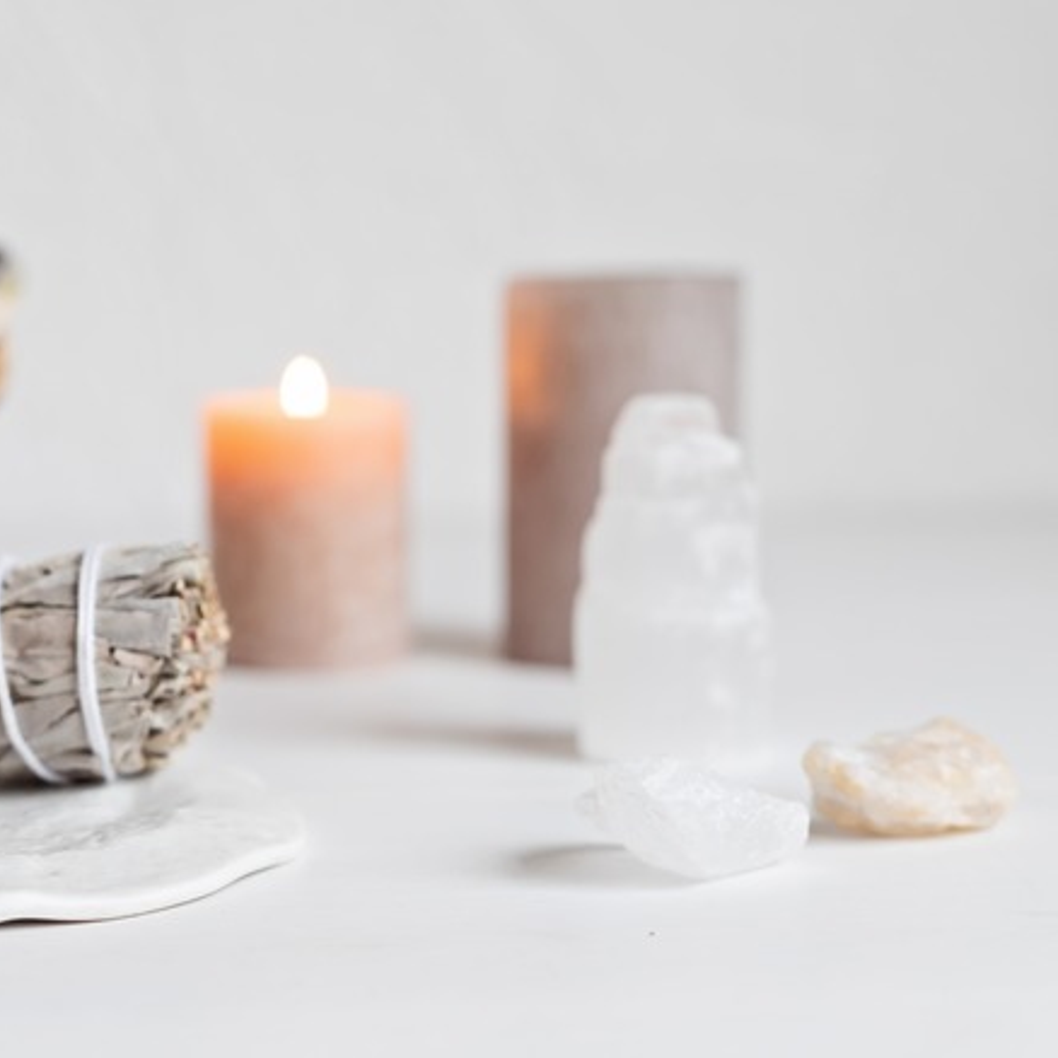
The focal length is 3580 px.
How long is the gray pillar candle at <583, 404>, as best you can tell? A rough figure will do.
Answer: around 9 centimetres
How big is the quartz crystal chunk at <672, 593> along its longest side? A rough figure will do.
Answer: Maybe 7 centimetres.
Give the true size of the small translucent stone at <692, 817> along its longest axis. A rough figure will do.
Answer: My estimate is 4 centimetres.
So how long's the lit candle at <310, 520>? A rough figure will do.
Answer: I'd say 7 centimetres.
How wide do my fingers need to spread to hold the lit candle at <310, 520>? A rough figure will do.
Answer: My estimate is 5 centimetres.
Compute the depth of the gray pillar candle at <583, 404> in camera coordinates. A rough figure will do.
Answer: Looks like 84 centimetres.
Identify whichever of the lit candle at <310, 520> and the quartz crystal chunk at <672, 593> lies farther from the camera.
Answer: The lit candle is the more distant one.
